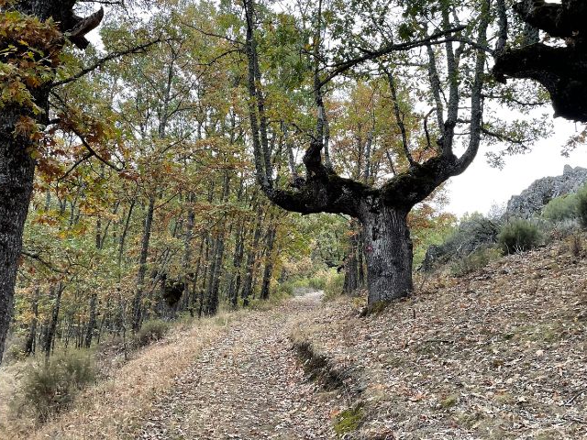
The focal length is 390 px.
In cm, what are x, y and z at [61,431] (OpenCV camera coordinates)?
(-401, 366, 667)

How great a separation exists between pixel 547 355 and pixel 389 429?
2217mm

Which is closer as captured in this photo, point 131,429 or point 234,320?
point 131,429

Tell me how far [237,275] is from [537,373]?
18.7m

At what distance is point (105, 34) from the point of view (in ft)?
26.6

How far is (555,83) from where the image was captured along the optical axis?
6021mm

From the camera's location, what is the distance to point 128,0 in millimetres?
6575

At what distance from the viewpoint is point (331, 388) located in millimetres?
6764

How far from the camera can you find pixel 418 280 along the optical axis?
12.7 meters

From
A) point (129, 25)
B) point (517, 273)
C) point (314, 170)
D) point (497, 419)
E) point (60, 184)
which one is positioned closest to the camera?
point (497, 419)

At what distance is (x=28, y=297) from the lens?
57.6 feet

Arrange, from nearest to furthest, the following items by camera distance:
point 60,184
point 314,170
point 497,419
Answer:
point 497,419 → point 60,184 → point 314,170

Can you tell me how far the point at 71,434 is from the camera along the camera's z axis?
6325 millimetres

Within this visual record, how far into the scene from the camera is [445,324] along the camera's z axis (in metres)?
7.13

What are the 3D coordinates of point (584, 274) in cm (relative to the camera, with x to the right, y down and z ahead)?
(519, 97, 715)

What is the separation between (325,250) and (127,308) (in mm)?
23920

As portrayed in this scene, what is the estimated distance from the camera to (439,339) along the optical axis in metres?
6.54

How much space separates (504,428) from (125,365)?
38.3 feet

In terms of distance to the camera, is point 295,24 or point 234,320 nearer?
point 295,24

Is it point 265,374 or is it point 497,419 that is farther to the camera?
point 265,374

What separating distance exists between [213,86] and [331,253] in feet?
87.3

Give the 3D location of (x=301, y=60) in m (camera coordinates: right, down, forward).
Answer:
(0.16, -3.32, 8.14)

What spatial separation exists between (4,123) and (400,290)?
28.2 ft
